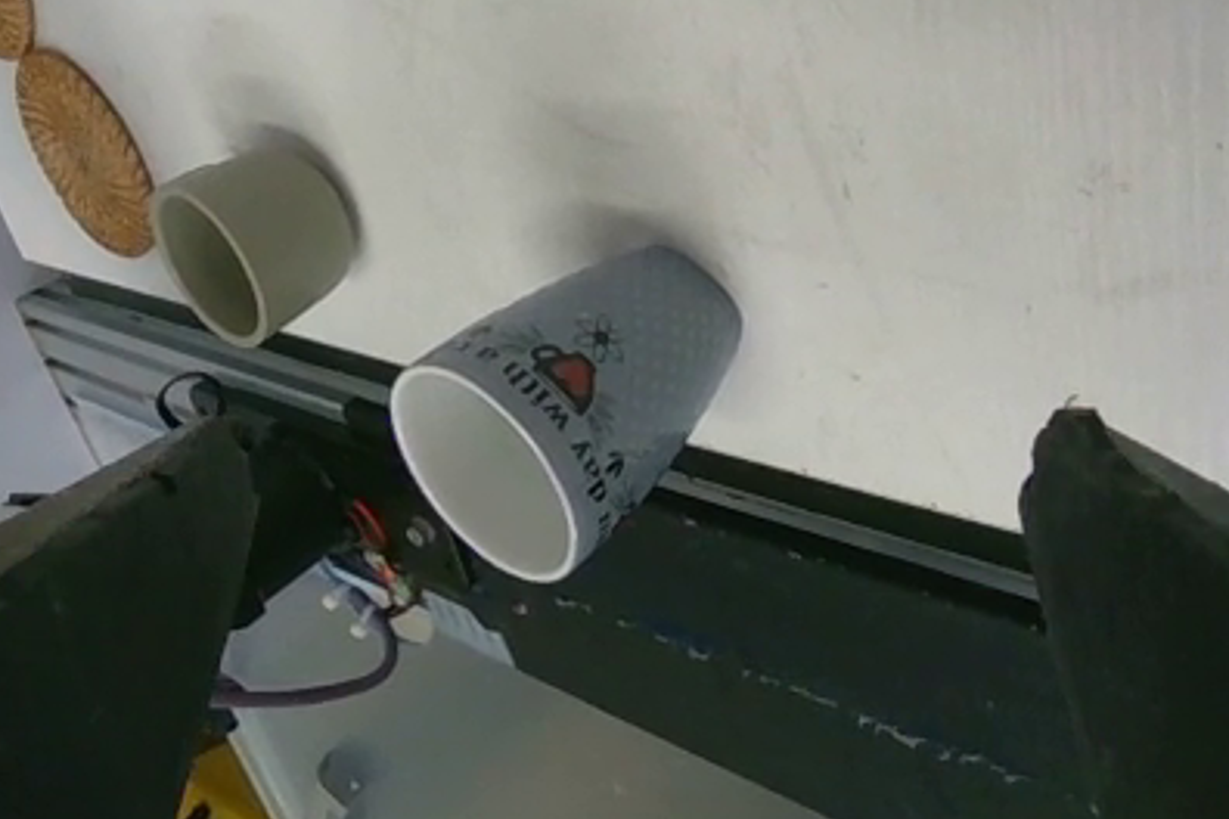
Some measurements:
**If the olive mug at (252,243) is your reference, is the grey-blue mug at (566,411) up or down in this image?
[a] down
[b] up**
[a] down

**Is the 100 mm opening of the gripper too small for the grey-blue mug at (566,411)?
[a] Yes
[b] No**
[b] No

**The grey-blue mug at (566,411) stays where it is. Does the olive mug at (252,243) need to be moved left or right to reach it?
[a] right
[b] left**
[a] right

